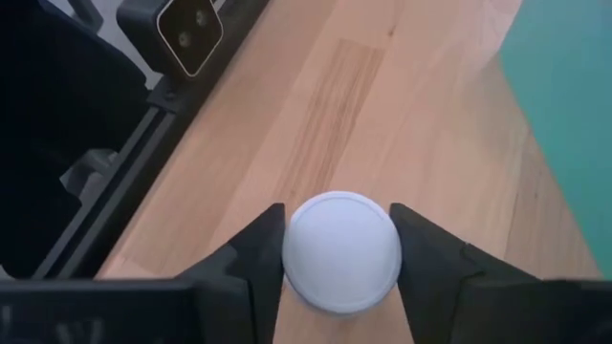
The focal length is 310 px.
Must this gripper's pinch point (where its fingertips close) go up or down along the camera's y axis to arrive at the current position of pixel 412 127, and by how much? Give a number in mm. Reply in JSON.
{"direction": "up", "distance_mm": 45}

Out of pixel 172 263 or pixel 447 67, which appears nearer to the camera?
pixel 172 263

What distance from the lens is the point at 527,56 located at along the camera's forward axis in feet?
0.558

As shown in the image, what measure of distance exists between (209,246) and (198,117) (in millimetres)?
83

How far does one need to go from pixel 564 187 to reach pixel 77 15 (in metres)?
0.685

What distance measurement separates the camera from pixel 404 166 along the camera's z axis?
17.6 centimetres

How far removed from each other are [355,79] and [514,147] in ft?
0.332

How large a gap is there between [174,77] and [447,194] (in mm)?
172

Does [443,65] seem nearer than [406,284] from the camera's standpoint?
No

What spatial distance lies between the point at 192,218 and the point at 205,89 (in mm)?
85

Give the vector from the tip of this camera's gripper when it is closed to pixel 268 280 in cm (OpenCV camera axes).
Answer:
(-2.0, 0.8, -3.1)

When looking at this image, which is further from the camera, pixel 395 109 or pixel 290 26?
pixel 290 26

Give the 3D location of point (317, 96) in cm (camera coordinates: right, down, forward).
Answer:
(0.8, -4.8, 19.8)

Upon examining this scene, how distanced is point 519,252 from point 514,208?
0.023m

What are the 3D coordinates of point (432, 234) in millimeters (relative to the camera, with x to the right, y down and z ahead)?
(34, 16, 82)

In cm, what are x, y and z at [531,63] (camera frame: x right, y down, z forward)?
(12.3, -5.9, 16.8)

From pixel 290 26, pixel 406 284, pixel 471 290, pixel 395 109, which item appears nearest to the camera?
pixel 471 290

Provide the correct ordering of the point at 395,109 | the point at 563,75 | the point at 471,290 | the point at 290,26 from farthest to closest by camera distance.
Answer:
the point at 290,26, the point at 395,109, the point at 563,75, the point at 471,290

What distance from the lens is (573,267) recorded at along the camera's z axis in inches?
5.92

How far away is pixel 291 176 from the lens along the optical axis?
0.586 ft

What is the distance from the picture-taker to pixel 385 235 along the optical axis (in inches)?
3.67

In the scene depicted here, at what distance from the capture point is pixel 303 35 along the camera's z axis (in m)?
0.219

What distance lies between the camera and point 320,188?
174 mm

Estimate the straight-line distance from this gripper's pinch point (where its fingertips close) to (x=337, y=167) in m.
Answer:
0.073

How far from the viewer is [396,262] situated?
9.0 cm

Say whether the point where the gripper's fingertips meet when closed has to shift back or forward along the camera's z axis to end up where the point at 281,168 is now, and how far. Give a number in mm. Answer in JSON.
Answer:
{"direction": "forward", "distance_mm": 72}

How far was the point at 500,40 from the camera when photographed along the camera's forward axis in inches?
8.11
